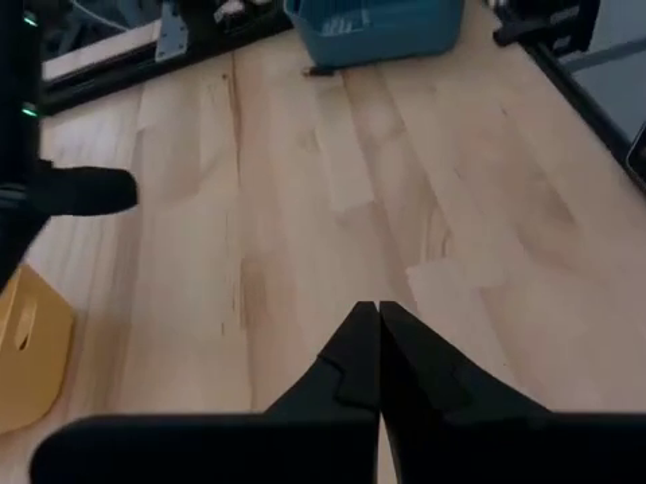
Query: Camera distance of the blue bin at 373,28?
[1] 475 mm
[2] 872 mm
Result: 1
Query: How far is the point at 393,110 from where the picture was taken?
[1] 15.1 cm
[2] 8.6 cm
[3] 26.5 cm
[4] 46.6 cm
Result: 4
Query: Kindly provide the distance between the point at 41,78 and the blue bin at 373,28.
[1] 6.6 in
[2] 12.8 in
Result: 2
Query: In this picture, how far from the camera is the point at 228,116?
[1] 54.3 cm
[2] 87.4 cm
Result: 1
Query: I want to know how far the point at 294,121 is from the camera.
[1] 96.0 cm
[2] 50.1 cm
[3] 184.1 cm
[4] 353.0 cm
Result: 2
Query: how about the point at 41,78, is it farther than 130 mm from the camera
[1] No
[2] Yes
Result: 2
